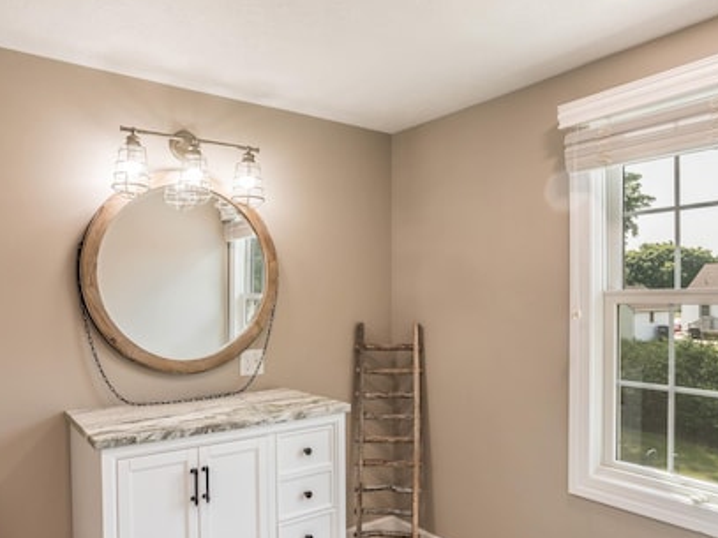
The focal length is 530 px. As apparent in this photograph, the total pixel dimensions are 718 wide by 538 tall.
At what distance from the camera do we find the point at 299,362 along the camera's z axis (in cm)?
288

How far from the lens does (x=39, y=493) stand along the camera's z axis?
2108 mm

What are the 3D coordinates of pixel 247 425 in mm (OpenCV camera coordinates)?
(-444, 627, 2080)

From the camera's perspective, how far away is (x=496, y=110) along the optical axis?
107 inches

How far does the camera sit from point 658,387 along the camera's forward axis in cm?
215

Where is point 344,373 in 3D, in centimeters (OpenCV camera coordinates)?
(-9, 61, 306)

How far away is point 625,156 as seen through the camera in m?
2.16

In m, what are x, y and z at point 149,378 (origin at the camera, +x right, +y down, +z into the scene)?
(-0.96, 0.50, 2.39)

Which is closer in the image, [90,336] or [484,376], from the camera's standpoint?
[90,336]

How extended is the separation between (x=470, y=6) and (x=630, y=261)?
121 cm

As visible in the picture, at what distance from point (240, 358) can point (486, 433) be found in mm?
1297

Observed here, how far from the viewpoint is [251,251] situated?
106 inches

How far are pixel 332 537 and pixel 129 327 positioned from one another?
4.22 ft

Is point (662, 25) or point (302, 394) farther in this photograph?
point (302, 394)

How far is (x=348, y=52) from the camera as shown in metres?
2.23

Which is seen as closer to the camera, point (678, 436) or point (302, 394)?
point (678, 436)

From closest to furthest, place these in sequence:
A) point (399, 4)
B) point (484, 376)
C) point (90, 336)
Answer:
point (399, 4), point (90, 336), point (484, 376)

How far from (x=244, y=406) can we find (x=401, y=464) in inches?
43.3

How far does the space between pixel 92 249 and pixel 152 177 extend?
1.42 feet

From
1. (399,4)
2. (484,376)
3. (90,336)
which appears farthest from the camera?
(484,376)

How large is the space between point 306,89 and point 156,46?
720mm

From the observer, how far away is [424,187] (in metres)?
3.11

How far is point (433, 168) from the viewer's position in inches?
120
